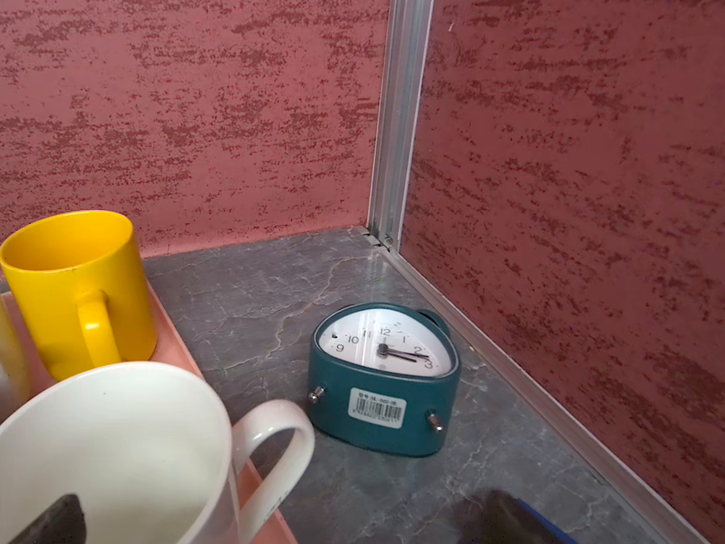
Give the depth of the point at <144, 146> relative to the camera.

Roughly 385 mm

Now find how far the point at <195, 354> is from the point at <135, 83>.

Roughly 254 mm

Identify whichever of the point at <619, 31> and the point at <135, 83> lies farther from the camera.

The point at <135, 83>

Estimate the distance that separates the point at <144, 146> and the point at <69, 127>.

Roughly 71 mm

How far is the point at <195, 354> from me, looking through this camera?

Roughly 296 mm

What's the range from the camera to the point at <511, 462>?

Roughly 258 mm

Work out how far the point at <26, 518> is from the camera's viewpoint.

Roughly 113 mm

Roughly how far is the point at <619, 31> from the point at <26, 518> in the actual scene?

Roughly 389 mm

